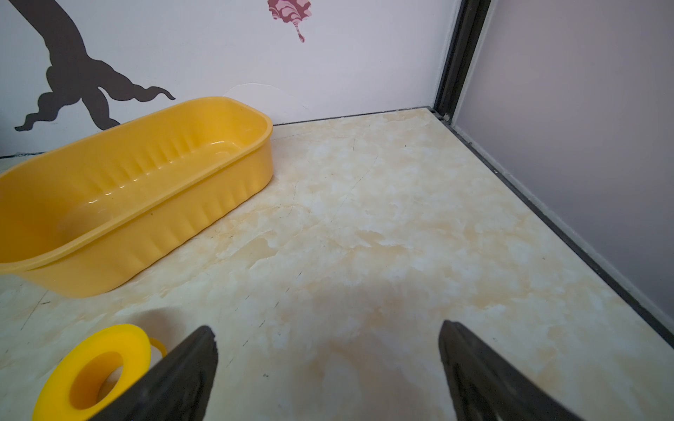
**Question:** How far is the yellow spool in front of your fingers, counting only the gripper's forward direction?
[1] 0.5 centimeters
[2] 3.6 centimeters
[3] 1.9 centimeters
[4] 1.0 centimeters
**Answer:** [2]

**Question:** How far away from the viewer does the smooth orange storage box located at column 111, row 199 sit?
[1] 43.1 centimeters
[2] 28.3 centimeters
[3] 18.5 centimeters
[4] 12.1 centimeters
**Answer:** [2]

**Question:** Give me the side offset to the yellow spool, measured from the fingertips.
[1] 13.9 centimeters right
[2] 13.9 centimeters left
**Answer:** [2]

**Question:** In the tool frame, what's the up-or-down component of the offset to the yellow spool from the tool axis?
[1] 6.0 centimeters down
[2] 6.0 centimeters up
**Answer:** [1]

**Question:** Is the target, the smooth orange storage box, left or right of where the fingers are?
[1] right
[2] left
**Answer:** [2]

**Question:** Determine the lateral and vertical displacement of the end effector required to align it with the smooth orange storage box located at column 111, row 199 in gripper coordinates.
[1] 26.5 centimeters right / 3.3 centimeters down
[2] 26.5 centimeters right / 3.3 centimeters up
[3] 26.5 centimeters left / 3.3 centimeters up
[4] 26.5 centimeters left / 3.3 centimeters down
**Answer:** [4]

